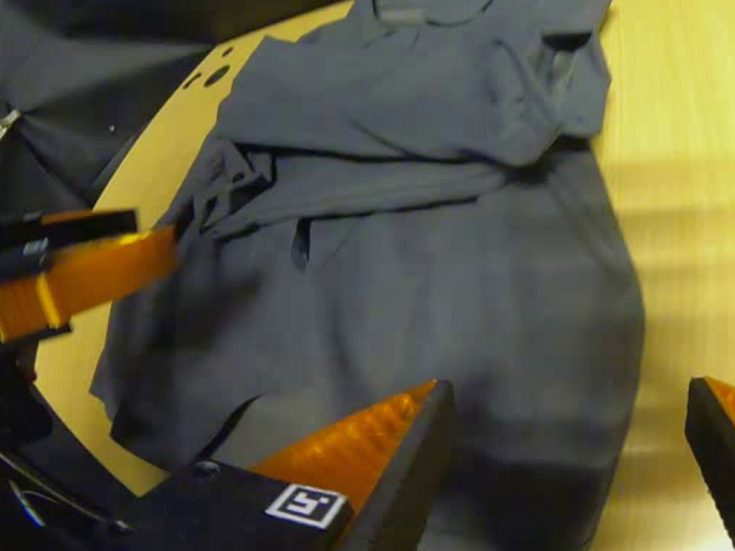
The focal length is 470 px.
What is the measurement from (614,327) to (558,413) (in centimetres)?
5.8

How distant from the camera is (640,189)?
0.772 ft

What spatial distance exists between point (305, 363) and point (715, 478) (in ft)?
0.787

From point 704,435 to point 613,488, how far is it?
0.305 feet

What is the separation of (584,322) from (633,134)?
15.5 cm

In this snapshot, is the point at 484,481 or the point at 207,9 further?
the point at 207,9

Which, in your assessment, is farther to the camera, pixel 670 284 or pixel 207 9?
pixel 207 9

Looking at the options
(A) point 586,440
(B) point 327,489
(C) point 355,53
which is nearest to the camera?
(B) point 327,489

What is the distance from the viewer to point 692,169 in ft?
0.723

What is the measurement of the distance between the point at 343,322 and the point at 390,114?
17.8 centimetres

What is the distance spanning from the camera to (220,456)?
292mm

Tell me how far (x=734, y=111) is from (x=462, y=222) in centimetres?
20.8

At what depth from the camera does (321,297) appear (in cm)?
31.2

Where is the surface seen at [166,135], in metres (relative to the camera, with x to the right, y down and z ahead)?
(-0.357, -0.227, 0.693)

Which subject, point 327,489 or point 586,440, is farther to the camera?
point 586,440

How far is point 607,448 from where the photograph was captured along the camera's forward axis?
0.600 ft

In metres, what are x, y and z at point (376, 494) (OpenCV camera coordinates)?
(-0.004, 0.058, 0.099)

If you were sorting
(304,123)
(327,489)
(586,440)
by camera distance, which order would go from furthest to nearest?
(304,123)
(586,440)
(327,489)

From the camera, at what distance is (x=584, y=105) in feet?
0.827

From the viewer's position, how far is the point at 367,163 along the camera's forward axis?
1.099 ft

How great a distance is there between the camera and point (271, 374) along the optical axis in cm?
30.3

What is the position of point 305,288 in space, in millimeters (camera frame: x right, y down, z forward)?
(-44, 11, 322)

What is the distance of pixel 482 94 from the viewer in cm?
30.4
